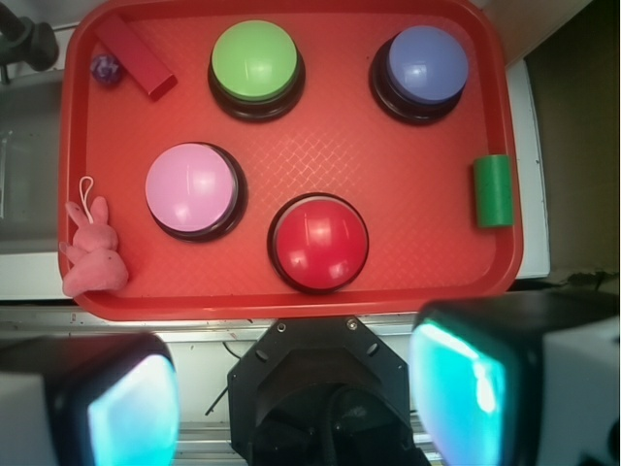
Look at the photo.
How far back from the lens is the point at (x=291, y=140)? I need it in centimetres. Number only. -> 28.4
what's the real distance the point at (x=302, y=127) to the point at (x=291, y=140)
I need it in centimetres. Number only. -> 1.5
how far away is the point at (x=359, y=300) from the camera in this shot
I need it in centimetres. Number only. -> 27.2
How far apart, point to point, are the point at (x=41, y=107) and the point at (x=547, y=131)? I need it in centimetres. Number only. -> 48.9
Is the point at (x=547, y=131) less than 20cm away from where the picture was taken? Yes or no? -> No
